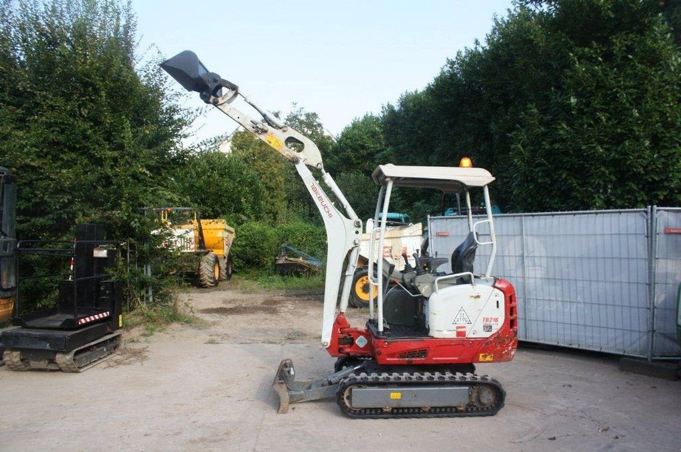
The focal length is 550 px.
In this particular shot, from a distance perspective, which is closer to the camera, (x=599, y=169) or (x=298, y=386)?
(x=298, y=386)

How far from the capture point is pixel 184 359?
8.12 m

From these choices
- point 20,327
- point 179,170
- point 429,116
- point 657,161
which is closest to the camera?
point 20,327

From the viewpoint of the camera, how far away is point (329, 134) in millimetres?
40906

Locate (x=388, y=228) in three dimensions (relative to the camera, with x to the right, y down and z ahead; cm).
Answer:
(104, 5, 1210)

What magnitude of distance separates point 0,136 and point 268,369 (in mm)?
6147

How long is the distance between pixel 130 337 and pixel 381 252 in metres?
5.62

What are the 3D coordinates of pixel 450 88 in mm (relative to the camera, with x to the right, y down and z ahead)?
(3713, -4633, 18594)

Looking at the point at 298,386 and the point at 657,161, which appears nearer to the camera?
the point at 298,386

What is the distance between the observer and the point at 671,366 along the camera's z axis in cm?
699

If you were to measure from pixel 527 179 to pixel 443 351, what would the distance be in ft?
20.1

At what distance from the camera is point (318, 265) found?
17.8m

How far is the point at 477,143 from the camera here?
18250mm

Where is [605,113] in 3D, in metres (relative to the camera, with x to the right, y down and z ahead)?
(4.65, -1.98, 9.68)

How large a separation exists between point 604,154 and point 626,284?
2826 millimetres

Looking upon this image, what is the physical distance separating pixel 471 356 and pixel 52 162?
793cm

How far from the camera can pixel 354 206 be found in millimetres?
27641

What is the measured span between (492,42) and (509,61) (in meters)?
1.03

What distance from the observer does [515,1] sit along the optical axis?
14.1 meters

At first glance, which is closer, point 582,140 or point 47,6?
point 582,140

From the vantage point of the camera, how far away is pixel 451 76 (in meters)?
18.7

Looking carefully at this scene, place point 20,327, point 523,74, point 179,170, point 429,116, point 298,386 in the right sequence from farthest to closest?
1. point 429,116
2. point 523,74
3. point 179,170
4. point 20,327
5. point 298,386

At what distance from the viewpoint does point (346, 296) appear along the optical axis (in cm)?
618
